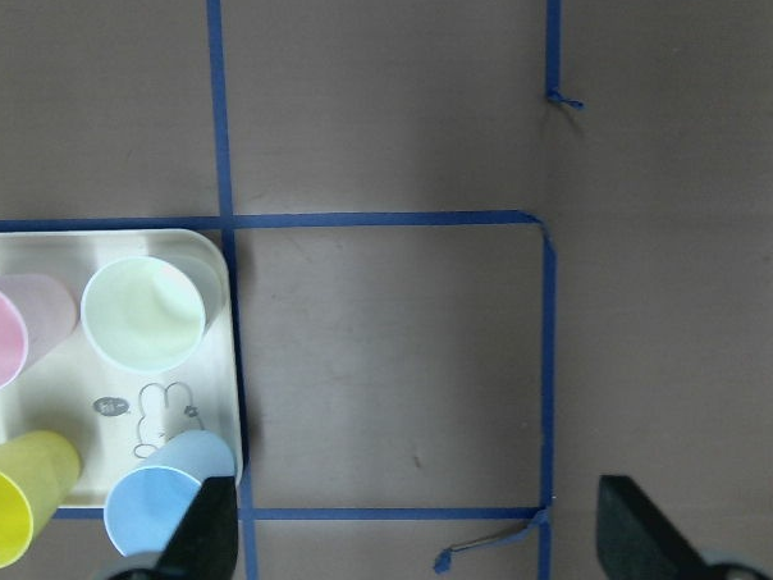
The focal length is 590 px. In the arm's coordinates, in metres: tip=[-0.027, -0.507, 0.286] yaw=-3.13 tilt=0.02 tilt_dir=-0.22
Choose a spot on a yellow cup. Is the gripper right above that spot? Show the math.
Yellow cup: at (19, 480)
Where the gripper would land: (403, 308)
Error right in the image ≈ -0.261 m
Error up in the image ≈ -0.099 m
Image right, in the arm's axes = (cos(yaw), sin(yaw)) = (cos(-3.13), sin(-3.13)) = (-1.000, -0.012)
Image up, in the arm's axes = (-sin(yaw), cos(yaw)) = (0.012, -1.000)
Move = error right × image right + error up × image up = -0.261 × (-1.000, -0.012) + (-0.099) × (0.012, -1.000) = (0.260, 0.102) m
New position = tip + move = (-0.027, -0.507) + (0.260, 0.102) = (0.233, -0.405) m
Length of the move = √(0.260² + 0.102²) = 0.279 m
Lined up (within 0.02 m)? 0.279 ≥ 0.02, so no
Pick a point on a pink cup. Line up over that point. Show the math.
Pink cup: at (17, 304)
Where the gripper would land: (403, 308)
Error right in the image ≈ -0.248 m
Error up in the image ≈ 0.022 m
Image right, in the arm's axes = (cos(yaw), sin(yaw)) = (cos(-3.13), sin(-3.13)) = (-1.000, -0.012)
Image up, in the arm's axes = (-sin(yaw), cos(yaw)) = (0.012, -1.000)
Move = error right × image right + error up × image up = -0.248 × (-1.000, -0.012) + 0.022 × (0.012, -1.000) = (0.248, -0.019) m
New position = tip + move = (-0.027, -0.507) + (0.248, -0.019) = (0.221, -0.526) m
Length of the move = √(0.248² + (-0.019)²) = 0.249 m
Lined up already (within 0.02 m)? 0.249 ≥ 0.02, so no
